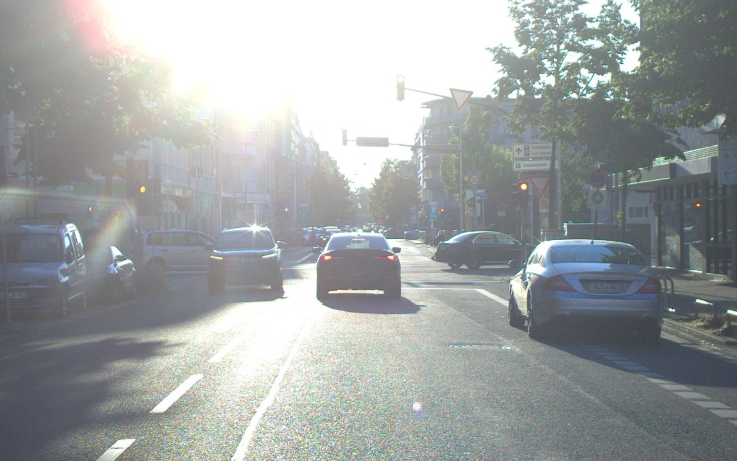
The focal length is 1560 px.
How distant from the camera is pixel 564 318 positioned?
21.0 meters

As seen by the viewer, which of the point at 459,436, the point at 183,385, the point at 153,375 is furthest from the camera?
the point at 153,375

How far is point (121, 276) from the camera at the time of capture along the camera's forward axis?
3360 cm

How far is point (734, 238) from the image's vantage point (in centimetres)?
4361

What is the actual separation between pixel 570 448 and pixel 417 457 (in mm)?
1147

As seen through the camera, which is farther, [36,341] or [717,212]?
[717,212]

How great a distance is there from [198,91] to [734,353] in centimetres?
2204

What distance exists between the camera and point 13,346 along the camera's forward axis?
65.2ft

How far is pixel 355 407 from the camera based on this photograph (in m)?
12.6

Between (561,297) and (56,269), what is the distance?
10.4 m

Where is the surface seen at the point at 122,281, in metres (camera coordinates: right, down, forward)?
(-5.30, 1.09, 33.59)

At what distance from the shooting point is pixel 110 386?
47.5ft

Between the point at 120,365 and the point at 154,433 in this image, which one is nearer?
the point at 154,433

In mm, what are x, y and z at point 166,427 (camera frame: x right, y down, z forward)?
(-1491, 1446, 11495)

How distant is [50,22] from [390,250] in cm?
1127

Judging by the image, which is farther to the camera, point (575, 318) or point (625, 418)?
point (575, 318)

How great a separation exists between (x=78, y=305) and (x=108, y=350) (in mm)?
9322

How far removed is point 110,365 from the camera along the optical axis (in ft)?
54.6

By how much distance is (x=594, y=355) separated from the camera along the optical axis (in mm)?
18838

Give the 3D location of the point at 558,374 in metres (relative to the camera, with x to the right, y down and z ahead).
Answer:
(1.94, 1.46, 15.93)

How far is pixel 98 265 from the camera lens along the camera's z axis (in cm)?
3062

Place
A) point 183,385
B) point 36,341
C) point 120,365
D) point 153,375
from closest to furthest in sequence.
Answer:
point 183,385
point 153,375
point 120,365
point 36,341

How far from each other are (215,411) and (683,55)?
12207mm
